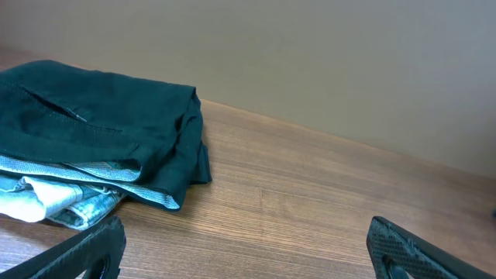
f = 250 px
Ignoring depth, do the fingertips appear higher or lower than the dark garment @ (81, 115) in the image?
lower
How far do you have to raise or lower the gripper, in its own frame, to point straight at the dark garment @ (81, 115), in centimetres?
3.6 cm down
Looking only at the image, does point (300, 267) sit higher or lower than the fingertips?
lower
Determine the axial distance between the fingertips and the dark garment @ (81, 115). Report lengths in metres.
0.216 m
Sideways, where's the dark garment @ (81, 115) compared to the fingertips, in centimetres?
20.4 cm to the left
